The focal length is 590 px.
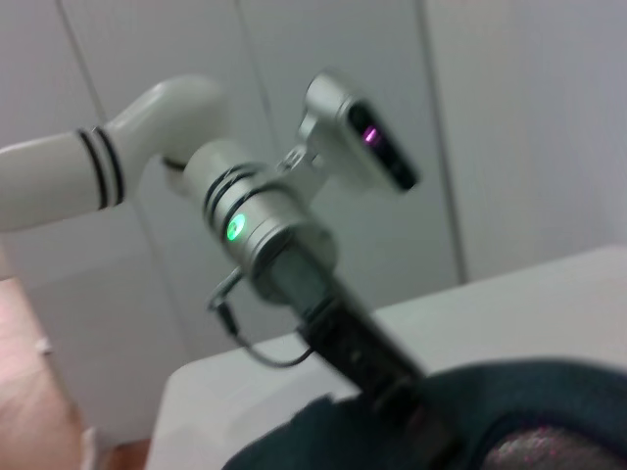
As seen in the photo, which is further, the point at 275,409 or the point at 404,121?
the point at 404,121

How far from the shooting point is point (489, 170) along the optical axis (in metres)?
1.161

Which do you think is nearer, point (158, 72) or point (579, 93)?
point (579, 93)

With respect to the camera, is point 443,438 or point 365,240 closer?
point 443,438

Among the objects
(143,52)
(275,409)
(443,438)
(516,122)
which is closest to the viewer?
(443,438)

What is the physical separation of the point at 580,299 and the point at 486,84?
504mm

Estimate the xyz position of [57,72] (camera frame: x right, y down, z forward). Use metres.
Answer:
(-0.578, -0.361, 1.319)

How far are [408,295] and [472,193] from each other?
0.364 metres

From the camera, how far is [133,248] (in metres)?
1.476

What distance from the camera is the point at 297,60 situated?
1.324 m

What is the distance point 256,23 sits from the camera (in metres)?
1.293

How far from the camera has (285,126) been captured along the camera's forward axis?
1.378 meters

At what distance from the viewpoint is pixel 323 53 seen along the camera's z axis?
1319 mm

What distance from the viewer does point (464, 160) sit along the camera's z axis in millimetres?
1287

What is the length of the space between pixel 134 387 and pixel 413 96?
106.3 cm

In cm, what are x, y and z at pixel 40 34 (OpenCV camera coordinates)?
(-60.0, -43.5, 128.7)

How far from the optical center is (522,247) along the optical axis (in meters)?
1.113

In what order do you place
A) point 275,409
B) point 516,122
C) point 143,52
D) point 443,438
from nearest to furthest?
point 443,438 → point 275,409 → point 516,122 → point 143,52

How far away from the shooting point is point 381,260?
1.507m

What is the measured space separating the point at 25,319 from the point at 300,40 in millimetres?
2039

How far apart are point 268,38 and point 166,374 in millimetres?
920

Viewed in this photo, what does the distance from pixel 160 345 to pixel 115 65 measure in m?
0.718

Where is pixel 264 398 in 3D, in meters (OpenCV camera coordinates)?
(-0.060, 0.173, 0.639)
